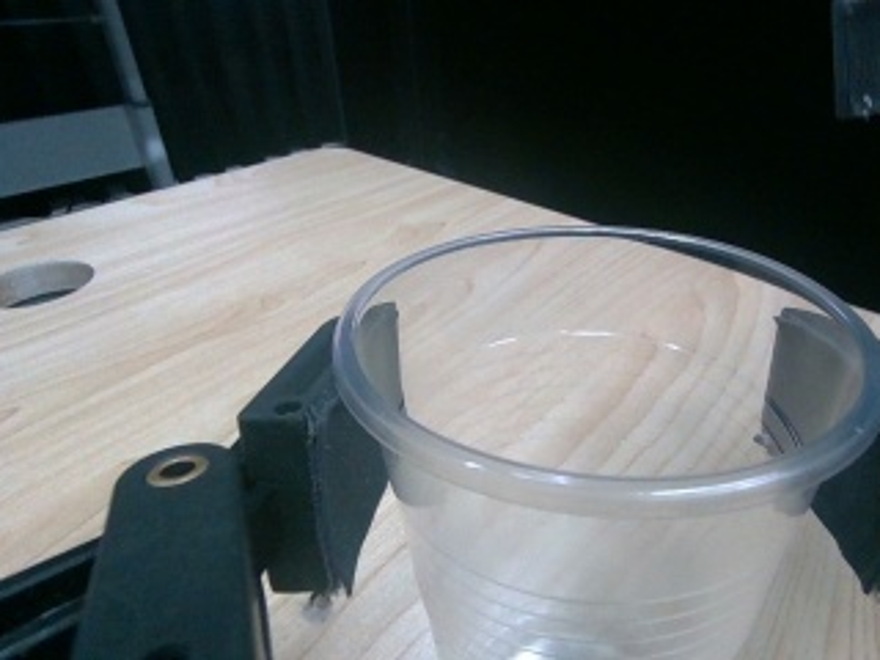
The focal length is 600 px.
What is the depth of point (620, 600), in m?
0.07
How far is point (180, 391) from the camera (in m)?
0.23
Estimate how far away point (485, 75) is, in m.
1.13
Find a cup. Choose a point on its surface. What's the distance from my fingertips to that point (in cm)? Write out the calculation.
Where the fingertips would meet: pixel (581, 370), depth ≈ 11.4 cm
Cup: pixel (694, 353), depth ≈ 13.3 cm
Forward = object depth − fingertip depth = 13.3 − 11.4 = 1.9 cm
Right of the fingertips ≈ 2.7 cm
Down from the fingertips ≈ -0.2 cm
Straight-line distance = √(forward² + right² + down²) = √(1.9² + 2.7² + (-0.2)²) = 3.3 cm
